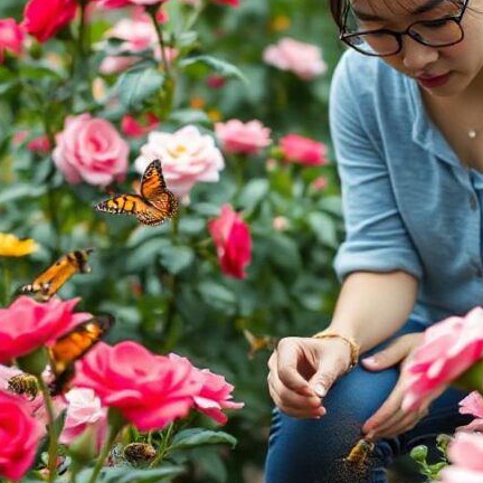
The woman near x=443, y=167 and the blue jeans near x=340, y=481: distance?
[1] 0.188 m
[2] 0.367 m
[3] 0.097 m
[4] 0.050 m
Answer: 2
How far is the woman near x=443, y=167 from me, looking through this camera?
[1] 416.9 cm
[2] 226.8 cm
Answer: 2
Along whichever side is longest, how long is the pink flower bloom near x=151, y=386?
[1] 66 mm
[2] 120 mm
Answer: 2
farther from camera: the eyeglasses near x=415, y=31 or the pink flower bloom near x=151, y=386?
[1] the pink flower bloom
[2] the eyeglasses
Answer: 2
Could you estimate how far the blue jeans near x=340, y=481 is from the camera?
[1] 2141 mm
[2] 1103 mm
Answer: 1
